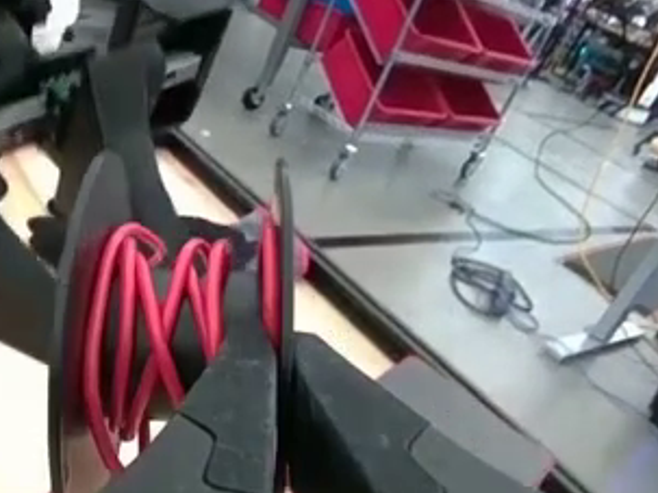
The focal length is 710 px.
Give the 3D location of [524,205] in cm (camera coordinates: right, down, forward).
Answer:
(102.6, -22.2, 398.6)

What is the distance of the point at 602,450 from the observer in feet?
7.04

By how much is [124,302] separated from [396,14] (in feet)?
10.06

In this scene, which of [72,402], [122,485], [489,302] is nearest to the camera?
[122,485]

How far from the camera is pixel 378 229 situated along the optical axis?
2863mm

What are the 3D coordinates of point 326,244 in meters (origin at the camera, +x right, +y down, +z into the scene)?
(-0.017, -0.008, 2.542)

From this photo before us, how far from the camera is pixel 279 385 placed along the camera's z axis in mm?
88

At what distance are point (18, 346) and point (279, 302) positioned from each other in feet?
0.31

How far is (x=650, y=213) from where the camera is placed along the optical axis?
14.405ft

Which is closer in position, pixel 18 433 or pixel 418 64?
pixel 18 433

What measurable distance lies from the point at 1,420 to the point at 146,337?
25.2 centimetres

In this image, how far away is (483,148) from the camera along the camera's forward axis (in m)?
3.99

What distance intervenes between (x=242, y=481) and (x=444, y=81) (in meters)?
3.67

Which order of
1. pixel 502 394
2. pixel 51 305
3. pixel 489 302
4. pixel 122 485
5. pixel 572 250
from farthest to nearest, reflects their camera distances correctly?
1. pixel 572 250
2. pixel 489 302
3. pixel 502 394
4. pixel 51 305
5. pixel 122 485

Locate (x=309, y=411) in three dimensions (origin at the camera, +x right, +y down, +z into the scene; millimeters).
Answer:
(-3, 19, 83)

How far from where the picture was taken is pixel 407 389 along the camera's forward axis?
1.315ft

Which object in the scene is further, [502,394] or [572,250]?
[572,250]

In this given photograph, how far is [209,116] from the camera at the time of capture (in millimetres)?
3195

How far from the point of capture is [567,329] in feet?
9.11

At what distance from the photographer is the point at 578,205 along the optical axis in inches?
166.37

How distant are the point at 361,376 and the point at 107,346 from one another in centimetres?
4.6

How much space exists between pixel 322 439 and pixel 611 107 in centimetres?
615.4

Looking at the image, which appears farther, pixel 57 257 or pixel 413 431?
pixel 57 257
